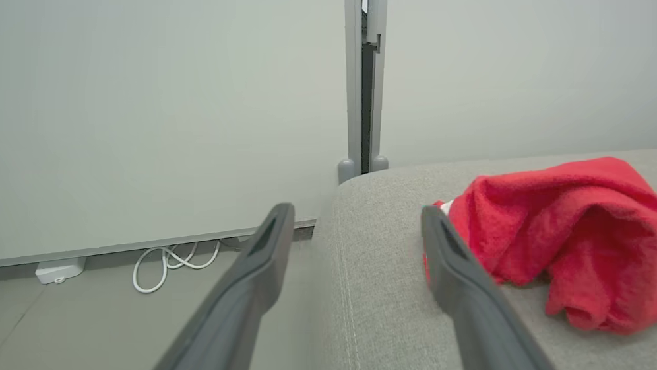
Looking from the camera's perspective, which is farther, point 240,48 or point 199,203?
point 199,203

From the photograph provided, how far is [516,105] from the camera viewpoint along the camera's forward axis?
706 millimetres

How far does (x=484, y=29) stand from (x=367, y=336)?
629mm

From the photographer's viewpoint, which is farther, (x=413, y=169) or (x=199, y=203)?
(x=199, y=203)

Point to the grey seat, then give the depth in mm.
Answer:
(402, 333), 237 mm

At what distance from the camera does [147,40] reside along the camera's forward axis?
578 millimetres

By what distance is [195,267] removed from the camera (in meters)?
0.810

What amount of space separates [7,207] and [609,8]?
1316mm

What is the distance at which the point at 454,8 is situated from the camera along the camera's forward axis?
0.593 metres

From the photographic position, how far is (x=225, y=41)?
1.942ft

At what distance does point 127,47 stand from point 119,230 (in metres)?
0.406

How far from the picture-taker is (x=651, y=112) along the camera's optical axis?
744mm

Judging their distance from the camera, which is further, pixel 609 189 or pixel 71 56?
pixel 71 56

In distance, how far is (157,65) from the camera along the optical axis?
59.9 centimetres

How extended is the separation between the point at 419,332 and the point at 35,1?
72.6cm

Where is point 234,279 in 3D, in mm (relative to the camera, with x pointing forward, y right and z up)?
(78, -22, -23)

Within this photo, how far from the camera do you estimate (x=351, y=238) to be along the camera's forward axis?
355 millimetres

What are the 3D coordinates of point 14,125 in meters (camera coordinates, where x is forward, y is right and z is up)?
(0.619, -0.574, 0.108)
